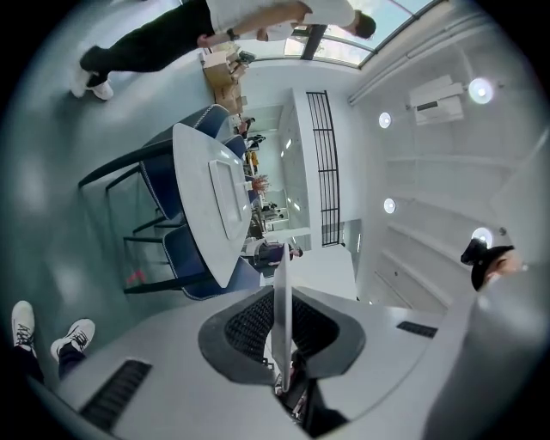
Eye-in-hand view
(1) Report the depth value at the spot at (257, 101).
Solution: ~3.80 meters
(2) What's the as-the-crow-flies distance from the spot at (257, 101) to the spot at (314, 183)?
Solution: ~3.79 meters
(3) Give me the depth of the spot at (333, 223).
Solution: ~4.92 meters
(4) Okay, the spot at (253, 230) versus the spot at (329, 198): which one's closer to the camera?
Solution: The spot at (253, 230)
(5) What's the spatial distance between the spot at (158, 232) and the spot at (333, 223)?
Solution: ~5.19 meters
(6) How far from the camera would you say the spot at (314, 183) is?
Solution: ~4.44 meters
